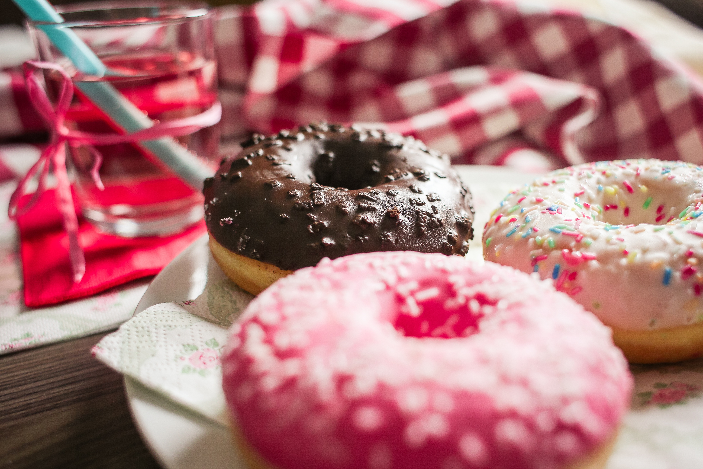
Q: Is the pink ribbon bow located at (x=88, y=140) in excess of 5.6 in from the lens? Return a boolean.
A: true
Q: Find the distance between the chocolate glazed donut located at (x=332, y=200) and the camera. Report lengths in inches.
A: 9.7
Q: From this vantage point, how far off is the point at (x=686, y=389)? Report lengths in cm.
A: 21.8
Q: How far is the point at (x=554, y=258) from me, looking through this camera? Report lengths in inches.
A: 9.2
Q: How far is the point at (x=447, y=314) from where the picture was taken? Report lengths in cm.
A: 20.7
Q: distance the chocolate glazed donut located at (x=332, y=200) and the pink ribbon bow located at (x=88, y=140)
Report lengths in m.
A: 0.113
